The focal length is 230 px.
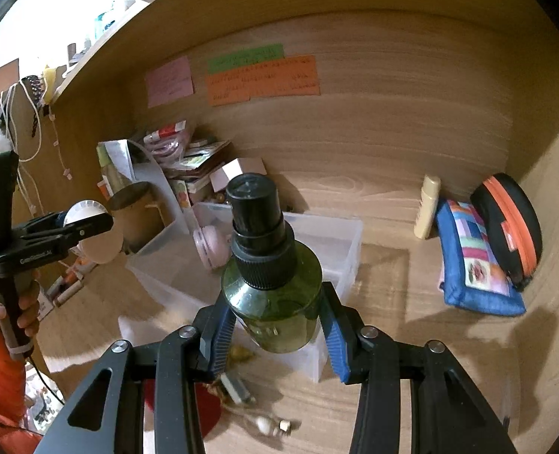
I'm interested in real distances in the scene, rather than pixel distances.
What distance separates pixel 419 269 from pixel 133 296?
429 mm

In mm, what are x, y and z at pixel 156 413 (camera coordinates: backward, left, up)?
(-37, 31, -47)

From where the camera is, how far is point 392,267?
28.9cm

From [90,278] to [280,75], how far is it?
1.684 feet

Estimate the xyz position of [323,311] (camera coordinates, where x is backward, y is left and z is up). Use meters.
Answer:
(-0.098, -0.020, -0.038)

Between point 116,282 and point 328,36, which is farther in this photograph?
point 116,282

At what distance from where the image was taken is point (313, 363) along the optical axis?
16.1 centimetres

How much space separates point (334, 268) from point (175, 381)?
0.27 meters

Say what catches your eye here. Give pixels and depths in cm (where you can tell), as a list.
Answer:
- blue pouch (475, 267)
- cream tube (428, 207): 28.4 cm
- dark green spray bottle (270, 282): 8.1 cm

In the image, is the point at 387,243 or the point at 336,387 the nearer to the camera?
the point at 336,387

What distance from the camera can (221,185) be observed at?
1.246 ft

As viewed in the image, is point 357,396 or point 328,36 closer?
point 357,396

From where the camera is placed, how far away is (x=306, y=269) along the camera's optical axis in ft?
0.30

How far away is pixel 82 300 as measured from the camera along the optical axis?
0.29 meters

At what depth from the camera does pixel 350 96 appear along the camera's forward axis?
28.9cm

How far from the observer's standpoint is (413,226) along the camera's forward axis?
0.35 m

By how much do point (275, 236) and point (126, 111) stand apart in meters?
0.61

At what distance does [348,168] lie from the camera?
0.36 m
